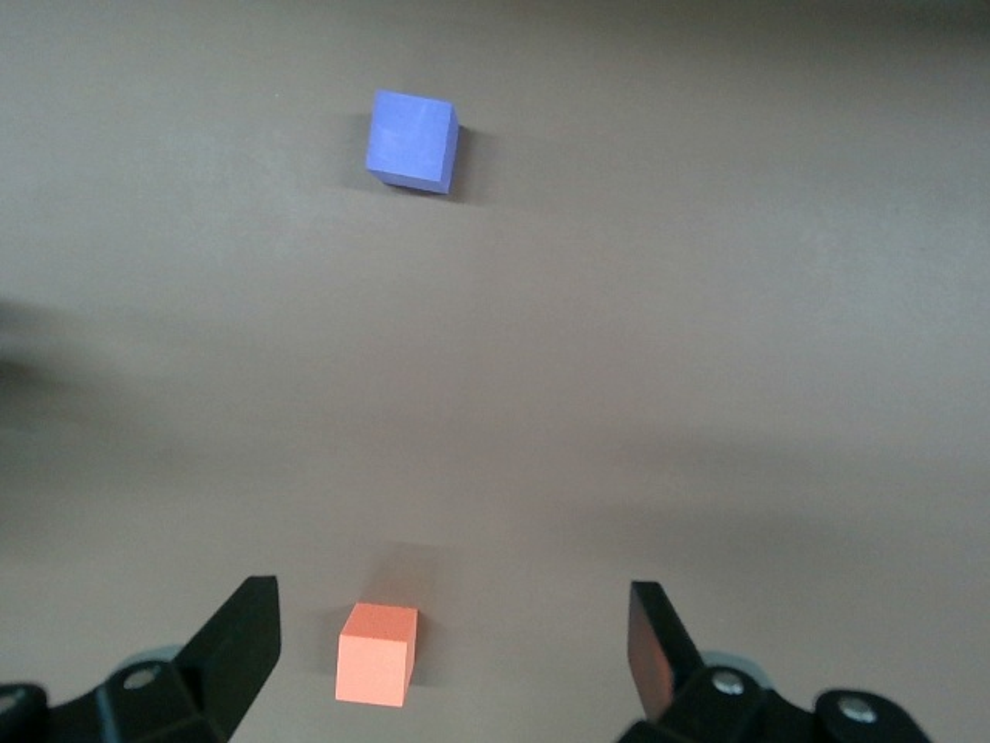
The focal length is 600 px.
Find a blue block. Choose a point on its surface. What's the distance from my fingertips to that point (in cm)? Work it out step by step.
Where the fingertips would meet: pixel (459, 591), depth: about 16.4 cm
Blue block: pixel (413, 130), depth: about 46.0 cm
Ahead = object depth - fingertip depth = 46.0 - 16.4 = 29.6 cm
Right of the fingertips: about -5.5 cm
Down from the fingertips: about -24.7 cm
Total distance = sqrt(ahead^2 + right^2 + down^2) = sqrt(29.6^2 + (-5.5)^2 + (-24.7)^2) = 38.9 cm
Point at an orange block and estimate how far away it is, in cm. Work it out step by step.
Pixel: (376, 649)
Opposite edges: (339, 650), (413, 658)
Size in the image = sqrt((413 - 339)^2 + (658 - 650)^2) = 74 px
Physical size: about 6.5 cm
Distance = focal length * physical size / size in the image = 600 * 6.5 / 74 = 52.7 cm
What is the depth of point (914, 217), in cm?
51.7
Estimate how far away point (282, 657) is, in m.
0.589
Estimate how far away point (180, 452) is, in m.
0.560
